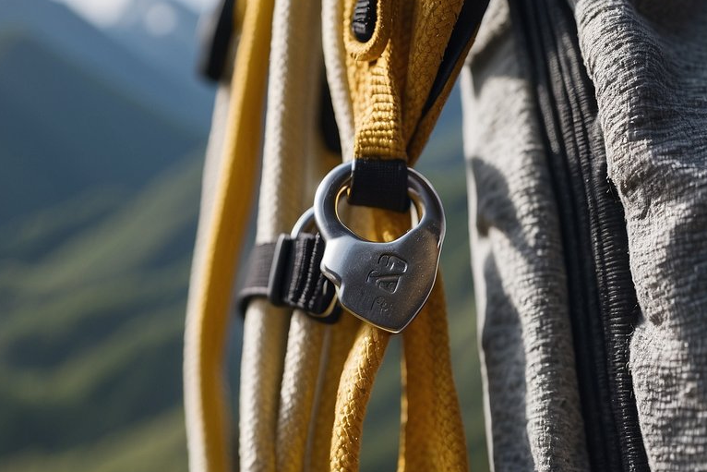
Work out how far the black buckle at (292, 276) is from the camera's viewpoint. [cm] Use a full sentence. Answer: From where the picture was taken, the black buckle at (292, 276) is about 40 centimeters away.
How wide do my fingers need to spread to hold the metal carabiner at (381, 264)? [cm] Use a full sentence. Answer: The metal carabiner at (381, 264) is approximately 4 centimeters in width.
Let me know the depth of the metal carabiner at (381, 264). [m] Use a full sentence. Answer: Along the camera's viewing axis, the metal carabiner at (381, 264) is 0.37 meters out.
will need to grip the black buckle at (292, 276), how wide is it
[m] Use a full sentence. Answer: The true width of the black buckle at (292, 276) is 0.03 meters.
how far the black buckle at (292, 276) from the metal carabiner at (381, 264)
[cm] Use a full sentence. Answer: The Euclidean distance from the black buckle at (292, 276) to the metal carabiner at (381, 264) measures 4 centimeters.
